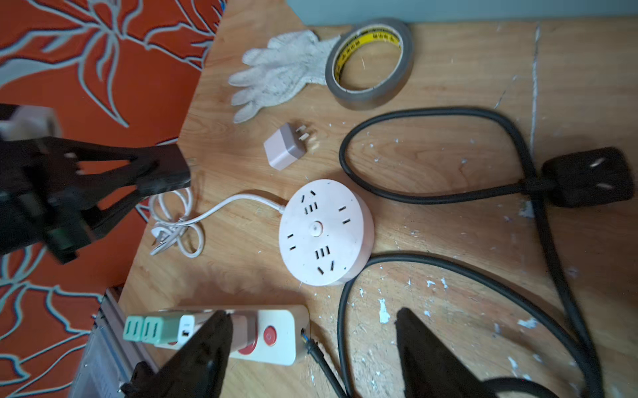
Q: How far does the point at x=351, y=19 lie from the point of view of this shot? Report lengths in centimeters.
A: 28.6
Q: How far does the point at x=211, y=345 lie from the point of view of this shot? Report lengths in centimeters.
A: 7.8
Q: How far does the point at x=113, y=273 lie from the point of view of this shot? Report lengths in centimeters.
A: 49.0
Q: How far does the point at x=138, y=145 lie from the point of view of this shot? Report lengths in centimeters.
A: 48.3
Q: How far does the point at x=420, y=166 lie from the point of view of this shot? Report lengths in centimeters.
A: 22.1
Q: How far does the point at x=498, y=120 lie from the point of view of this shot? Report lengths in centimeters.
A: 19.1
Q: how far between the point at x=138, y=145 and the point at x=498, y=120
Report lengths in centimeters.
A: 61.1
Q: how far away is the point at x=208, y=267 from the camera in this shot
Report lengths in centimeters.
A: 34.0
